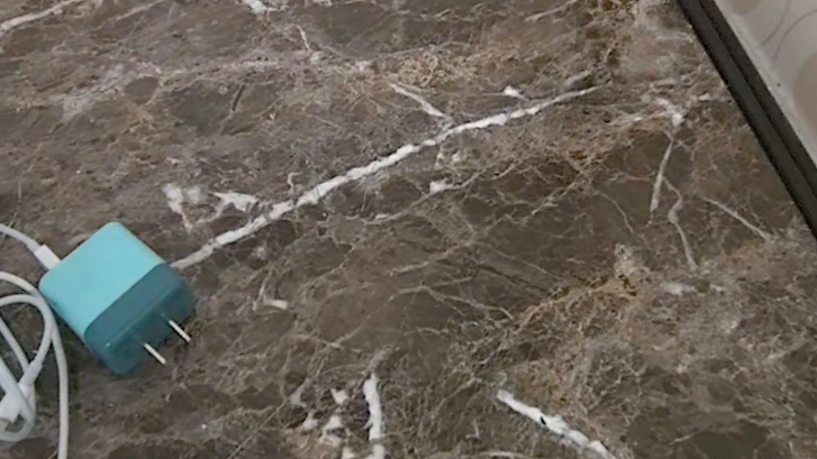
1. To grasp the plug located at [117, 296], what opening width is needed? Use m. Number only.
0.051
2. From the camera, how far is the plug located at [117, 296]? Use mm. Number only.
301
